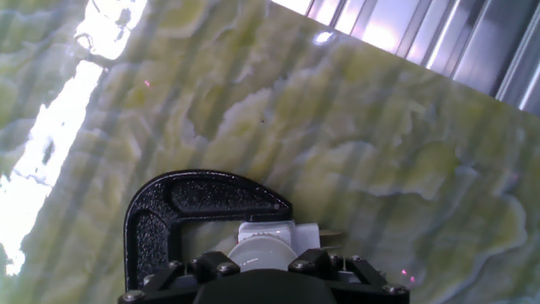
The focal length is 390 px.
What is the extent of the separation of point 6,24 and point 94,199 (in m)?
0.168

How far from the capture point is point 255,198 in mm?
310

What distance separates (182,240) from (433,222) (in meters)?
0.205

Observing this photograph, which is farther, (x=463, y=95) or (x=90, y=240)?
(x=90, y=240)

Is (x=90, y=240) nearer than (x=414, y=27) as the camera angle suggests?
No

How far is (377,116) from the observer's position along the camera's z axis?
318 mm

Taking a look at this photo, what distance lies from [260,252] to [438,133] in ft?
0.584

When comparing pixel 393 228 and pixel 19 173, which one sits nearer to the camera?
pixel 393 228

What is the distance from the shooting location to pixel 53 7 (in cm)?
33.5

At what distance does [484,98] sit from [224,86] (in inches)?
8.18

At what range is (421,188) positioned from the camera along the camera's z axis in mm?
317

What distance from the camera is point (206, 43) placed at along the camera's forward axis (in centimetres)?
32.6

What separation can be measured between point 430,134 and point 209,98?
18.1 cm

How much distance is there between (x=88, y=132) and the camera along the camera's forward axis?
1.099 ft

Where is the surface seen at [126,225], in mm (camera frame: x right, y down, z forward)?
(-116, 59, 322)

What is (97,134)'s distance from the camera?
33.4 centimetres

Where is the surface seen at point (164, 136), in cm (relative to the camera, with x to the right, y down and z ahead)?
(-8.8, -1.3, 33.1)

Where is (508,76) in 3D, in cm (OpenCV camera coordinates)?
(18.8, -5.9, 31.2)

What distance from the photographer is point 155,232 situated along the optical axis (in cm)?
32.0

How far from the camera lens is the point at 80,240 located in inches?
13.30

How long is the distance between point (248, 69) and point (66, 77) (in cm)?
15.4
